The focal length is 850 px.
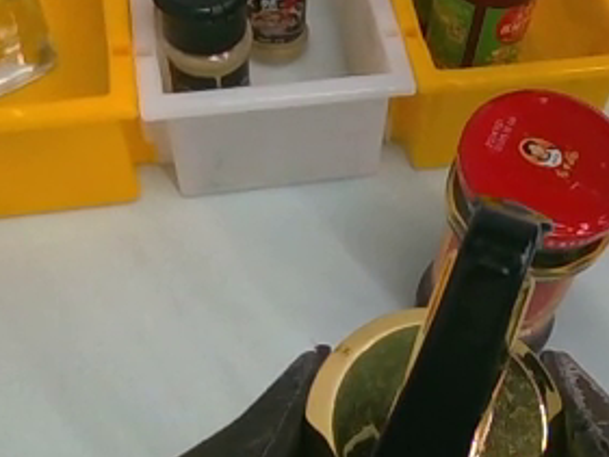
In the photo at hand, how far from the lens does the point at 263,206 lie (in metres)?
0.441

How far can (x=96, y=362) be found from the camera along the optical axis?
0.393 m

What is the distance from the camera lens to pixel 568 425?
0.108m

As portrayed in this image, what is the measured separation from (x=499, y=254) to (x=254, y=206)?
1.137 ft

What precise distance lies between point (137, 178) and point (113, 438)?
136 millimetres

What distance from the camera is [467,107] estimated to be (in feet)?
1.360

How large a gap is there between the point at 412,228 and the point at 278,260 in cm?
7.1

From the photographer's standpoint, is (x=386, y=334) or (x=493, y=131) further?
(x=493, y=131)

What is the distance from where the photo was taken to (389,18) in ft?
1.338

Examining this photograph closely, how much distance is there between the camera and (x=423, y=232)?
434mm

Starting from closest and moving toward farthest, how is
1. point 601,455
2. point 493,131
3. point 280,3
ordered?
point 601,455 < point 493,131 < point 280,3

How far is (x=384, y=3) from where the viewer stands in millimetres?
414

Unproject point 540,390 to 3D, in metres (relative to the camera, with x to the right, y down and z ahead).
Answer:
(0.033, 0.023, 0.116)

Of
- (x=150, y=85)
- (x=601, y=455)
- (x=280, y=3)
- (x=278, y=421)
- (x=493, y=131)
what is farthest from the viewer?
(x=280, y=3)

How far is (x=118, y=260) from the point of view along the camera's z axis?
0.422 m

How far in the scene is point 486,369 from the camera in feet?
0.319

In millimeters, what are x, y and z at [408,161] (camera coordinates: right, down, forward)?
(57, -36, 459)

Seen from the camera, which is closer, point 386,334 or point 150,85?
point 386,334

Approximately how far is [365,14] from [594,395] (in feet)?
1.108

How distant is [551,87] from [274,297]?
16.9 centimetres

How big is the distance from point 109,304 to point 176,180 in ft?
0.245

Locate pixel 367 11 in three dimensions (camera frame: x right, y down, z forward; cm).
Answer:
(3.2, -10.6, 42.1)

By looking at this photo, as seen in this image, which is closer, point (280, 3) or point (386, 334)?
point (386, 334)
